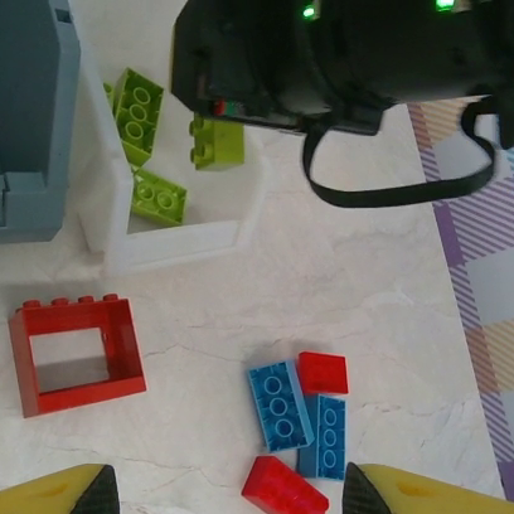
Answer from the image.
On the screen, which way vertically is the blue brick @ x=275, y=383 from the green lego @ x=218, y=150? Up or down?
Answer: down
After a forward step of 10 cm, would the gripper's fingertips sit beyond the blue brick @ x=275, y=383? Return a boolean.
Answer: false
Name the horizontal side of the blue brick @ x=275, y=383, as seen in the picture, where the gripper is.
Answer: left
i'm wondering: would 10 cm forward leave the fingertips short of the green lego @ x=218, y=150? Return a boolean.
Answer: true
